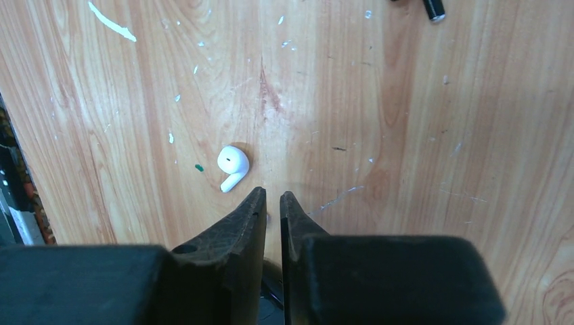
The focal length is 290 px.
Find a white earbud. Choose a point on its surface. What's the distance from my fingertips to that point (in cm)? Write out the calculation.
Where the fingertips would meet: pixel (272, 196), depth ≈ 14.9 cm
White earbud: pixel (232, 159), depth ≈ 16.3 cm
Forward = object depth - fingertip depth = 16.3 - 14.9 = 1.4 cm
Right of the fingertips ≈ -2.3 cm
Down from the fingertips ≈ -1.9 cm
Total distance = sqrt(forward^2 + right^2 + down^2) = sqrt(1.4^2 + (-2.3)^2 + (-1.9)^2) = 3.3 cm
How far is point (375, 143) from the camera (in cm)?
14.8
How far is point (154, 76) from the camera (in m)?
0.17
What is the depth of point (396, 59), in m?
0.13
